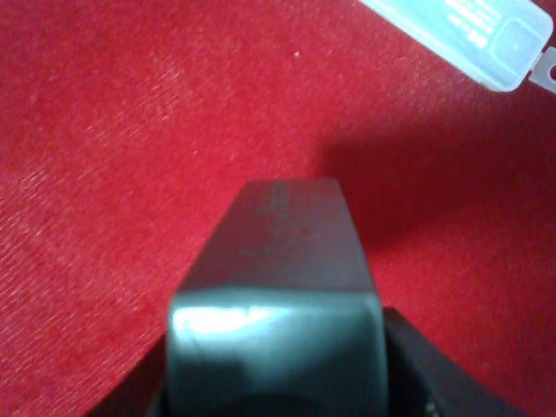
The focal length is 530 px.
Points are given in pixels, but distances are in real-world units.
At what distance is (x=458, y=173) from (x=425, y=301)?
5.0 cm

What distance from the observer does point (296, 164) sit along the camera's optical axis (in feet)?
0.634

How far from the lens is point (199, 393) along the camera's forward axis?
3.24 inches

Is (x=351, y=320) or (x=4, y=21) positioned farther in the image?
(x=4, y=21)

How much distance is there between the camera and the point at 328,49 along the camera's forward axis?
0.190 meters

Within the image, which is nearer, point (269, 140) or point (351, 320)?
point (351, 320)

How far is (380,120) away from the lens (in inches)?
7.67

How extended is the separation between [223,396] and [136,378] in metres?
0.014

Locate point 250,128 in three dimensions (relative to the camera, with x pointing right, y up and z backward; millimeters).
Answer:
(-12, 30, -190)

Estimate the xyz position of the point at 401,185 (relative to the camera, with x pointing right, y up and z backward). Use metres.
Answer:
(0.045, 0.009, -0.198)

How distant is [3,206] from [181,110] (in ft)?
0.229

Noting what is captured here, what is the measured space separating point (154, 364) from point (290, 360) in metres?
0.023

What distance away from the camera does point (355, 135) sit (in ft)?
0.638

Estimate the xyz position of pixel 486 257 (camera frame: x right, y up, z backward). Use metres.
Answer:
(0.079, -0.018, -0.205)

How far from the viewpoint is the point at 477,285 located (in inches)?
8.11

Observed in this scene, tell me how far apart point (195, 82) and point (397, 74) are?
0.240 feet

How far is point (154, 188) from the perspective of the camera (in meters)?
0.189

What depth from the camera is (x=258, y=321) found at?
3.21 inches

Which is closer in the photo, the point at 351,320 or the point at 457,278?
the point at 351,320

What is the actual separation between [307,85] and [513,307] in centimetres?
11.8

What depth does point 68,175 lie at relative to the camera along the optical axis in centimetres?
18.6
